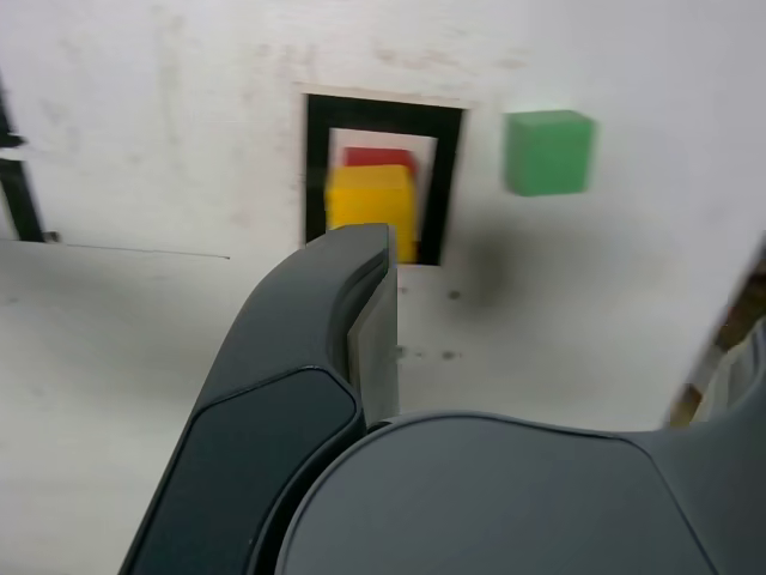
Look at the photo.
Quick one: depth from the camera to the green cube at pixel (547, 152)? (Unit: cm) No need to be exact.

25

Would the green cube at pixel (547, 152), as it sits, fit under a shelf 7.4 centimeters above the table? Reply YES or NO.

YES

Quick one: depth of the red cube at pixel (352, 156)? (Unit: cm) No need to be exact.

29

